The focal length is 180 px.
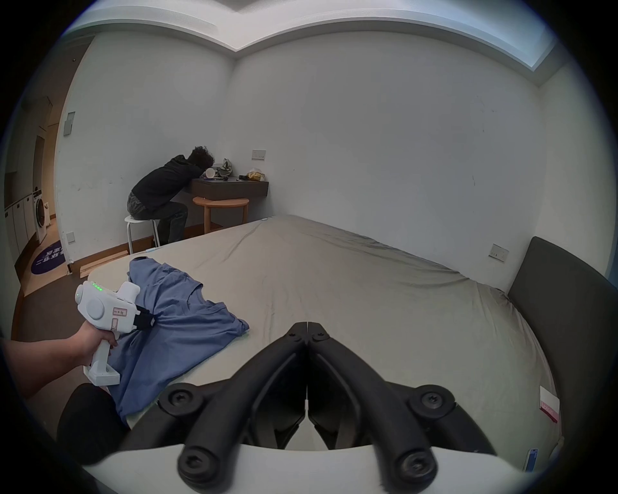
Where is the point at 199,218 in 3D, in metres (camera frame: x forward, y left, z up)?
(2.019, 1.378, 0.367)

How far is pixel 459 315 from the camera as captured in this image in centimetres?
59.4

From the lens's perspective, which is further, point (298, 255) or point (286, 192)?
point (286, 192)

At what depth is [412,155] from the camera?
101.3cm

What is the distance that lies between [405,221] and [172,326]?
1366 millimetres

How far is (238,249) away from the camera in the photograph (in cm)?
82.7

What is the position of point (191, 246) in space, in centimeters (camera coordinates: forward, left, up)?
(76.2, 56.7, 0.4)

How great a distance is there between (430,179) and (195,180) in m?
1.76

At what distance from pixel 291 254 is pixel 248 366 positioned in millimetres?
813

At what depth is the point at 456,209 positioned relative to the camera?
3.148ft

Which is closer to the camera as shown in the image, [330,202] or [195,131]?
[330,202]

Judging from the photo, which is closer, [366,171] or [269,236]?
[269,236]

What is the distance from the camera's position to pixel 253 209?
5.953 feet

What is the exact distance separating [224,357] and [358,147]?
4.577 ft

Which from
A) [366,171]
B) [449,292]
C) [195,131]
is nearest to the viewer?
[449,292]

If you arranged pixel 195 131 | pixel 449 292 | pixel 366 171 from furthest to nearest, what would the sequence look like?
pixel 195 131
pixel 366 171
pixel 449 292

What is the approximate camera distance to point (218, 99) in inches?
60.53

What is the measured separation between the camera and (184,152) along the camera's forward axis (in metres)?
1.54

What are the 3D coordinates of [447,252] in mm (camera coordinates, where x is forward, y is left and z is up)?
(1060, -986, -37)

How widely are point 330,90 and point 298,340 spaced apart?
166.3cm

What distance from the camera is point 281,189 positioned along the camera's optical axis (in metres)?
1.58

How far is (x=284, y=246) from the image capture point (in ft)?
3.12

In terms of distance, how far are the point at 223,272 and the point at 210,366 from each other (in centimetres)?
38.2
